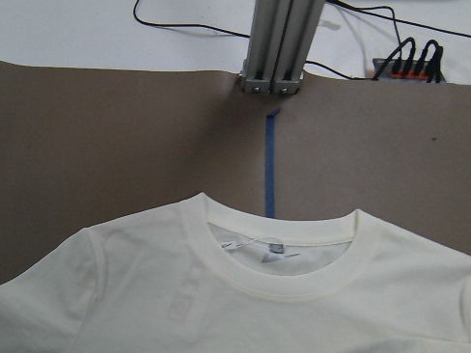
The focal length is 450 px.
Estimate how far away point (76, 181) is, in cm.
49.9
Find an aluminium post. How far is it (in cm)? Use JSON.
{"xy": [280, 43], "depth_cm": 46.0}
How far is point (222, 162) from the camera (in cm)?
50.3
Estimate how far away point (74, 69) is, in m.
0.557
